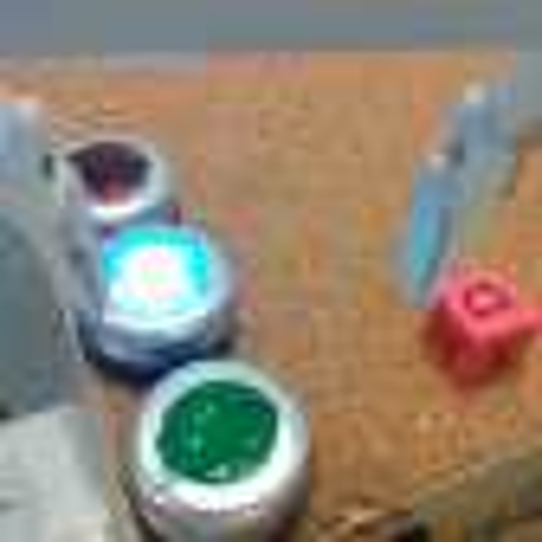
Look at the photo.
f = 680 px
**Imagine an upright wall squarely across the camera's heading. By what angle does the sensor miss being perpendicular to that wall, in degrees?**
Approximately 43 degrees.

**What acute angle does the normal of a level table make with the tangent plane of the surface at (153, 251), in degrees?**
Approximately 82 degrees.

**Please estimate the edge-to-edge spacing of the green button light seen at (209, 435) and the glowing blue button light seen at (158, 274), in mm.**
Approximately 35 mm.

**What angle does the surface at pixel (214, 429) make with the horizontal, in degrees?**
Approximately 3 degrees.

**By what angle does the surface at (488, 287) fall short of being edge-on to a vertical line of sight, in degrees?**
Approximately 87 degrees.

